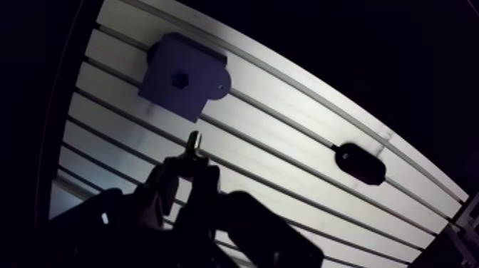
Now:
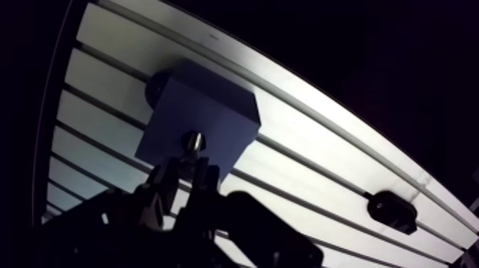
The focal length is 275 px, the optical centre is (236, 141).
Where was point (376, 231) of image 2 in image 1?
[350, 186]
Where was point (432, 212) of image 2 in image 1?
[402, 170]
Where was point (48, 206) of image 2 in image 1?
[58, 170]
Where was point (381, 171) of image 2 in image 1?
[343, 124]
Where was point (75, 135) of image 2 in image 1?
[89, 99]
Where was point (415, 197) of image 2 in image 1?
[381, 151]
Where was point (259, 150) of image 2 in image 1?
[234, 103]
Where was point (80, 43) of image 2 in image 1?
[99, 25]
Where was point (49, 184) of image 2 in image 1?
[62, 147]
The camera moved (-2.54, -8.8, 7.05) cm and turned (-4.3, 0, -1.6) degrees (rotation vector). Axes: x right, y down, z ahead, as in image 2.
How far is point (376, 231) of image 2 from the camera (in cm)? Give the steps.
In image 1: (350, 186)
Lens distortion: too large to triangulate
Depth by eye ~ 36.2 cm
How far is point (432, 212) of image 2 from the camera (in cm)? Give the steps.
In image 1: (402, 170)
Lens distortion: too large to triangulate
Depth by eye ~ 34.9 cm
